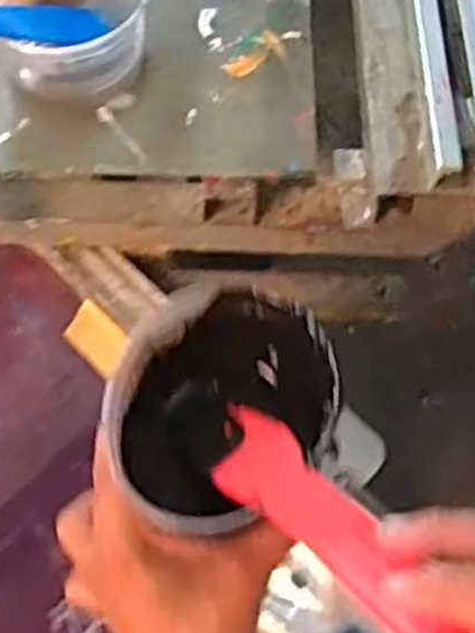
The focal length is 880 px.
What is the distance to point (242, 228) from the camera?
2.237 ft

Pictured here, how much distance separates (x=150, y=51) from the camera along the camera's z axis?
0.674 metres

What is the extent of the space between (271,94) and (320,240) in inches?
4.67

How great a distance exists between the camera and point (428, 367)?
1.483 meters

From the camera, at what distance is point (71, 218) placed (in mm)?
676

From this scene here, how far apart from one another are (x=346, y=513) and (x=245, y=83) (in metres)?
0.380

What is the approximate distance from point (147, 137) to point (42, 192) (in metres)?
0.099

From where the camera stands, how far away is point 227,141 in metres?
0.644

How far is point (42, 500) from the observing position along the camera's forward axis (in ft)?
2.176

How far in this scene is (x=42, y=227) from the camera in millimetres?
677

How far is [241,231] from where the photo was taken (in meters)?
0.683

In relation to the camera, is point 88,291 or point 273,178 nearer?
point 273,178

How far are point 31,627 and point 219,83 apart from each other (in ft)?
1.364

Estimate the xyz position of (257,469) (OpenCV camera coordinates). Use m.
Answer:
(0.009, 0.074, 0.450)

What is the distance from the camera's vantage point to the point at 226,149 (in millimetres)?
641

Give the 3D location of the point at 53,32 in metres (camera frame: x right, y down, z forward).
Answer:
(-0.135, -0.209, 0.619)

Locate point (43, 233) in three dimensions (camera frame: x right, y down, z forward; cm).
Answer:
(-15.2, -6.5, 67.9)

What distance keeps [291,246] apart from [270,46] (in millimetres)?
160

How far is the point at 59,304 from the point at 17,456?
0.402 ft
